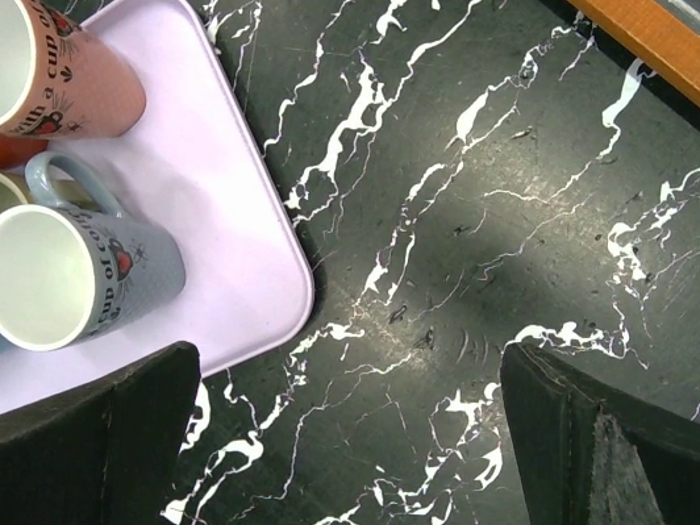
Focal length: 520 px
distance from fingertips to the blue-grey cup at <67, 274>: 16.4 cm.
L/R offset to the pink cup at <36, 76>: Left by 14.1 cm.
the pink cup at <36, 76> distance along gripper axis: 13.9 cm.
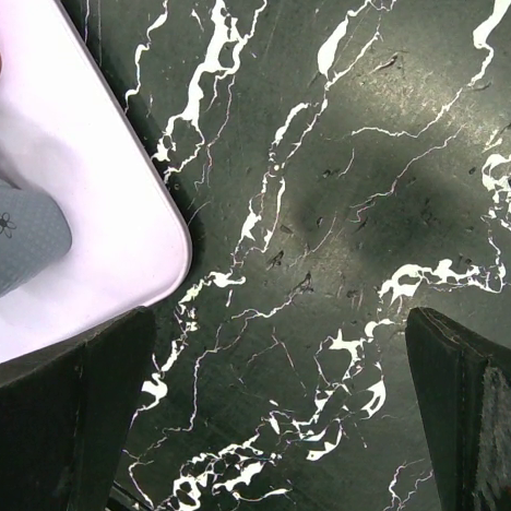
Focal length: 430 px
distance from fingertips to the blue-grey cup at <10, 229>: 16.3 cm.
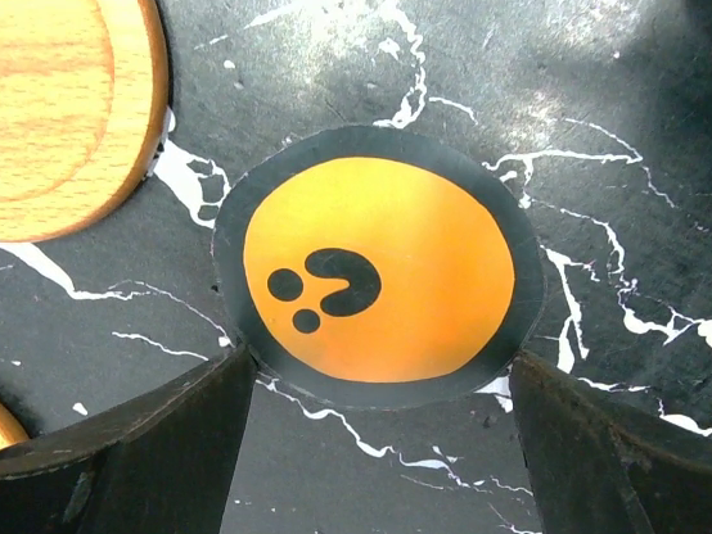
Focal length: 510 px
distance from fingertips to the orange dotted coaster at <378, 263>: 3.2 cm.
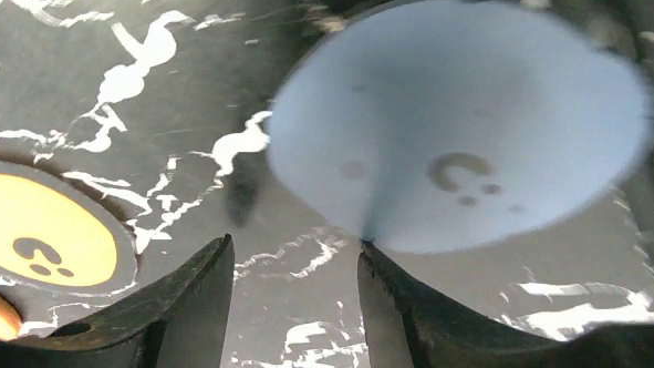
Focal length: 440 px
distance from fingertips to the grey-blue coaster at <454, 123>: 7.1 cm.
